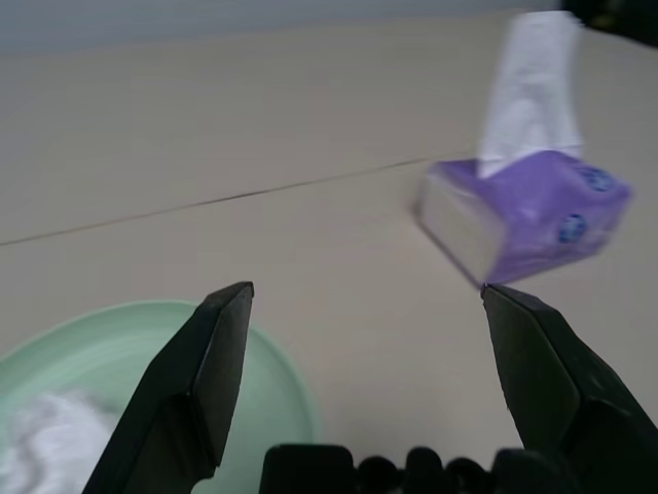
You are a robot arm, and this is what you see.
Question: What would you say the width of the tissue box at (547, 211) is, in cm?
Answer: 8.4 cm

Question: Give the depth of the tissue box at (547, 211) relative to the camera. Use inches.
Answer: 10.7 in

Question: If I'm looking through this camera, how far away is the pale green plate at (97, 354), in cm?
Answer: 23.3 cm

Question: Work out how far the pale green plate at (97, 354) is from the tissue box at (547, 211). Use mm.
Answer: 300 mm

